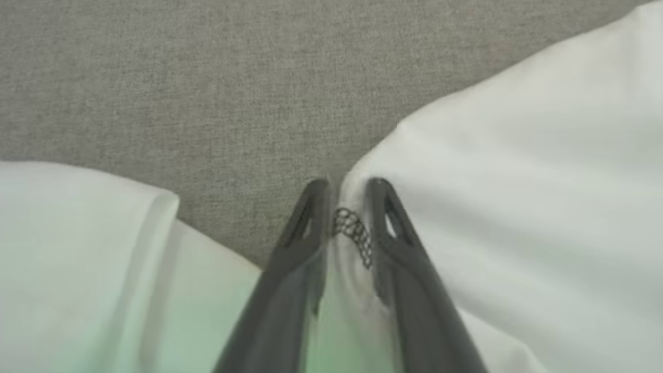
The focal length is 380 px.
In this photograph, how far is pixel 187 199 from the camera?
5.41 inches

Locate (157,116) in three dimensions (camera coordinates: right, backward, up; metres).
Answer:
(-0.069, -0.149, 0.028)

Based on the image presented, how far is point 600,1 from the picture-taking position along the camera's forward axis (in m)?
0.15

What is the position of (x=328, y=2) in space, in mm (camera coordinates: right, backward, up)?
(-1, -160, 80)

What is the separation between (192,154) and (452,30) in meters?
0.11

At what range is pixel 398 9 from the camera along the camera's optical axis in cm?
15.6

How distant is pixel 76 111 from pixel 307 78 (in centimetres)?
9.7

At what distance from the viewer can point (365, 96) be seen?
0.14 metres

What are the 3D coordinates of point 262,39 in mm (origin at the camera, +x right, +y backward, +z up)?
(-29, -156, 62)

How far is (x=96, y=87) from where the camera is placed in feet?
0.51

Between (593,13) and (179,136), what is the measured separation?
174 mm

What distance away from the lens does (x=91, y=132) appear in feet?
0.49

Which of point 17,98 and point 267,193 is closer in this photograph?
point 267,193

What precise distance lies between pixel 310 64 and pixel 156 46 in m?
0.07

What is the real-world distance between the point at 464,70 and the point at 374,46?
0.120ft

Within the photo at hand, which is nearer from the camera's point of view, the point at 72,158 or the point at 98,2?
the point at 72,158

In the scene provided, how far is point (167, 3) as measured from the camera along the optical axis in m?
0.17

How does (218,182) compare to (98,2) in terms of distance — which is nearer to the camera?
(218,182)

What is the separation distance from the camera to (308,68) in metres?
0.15

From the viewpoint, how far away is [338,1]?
0.16m

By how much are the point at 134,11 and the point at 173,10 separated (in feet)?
0.06
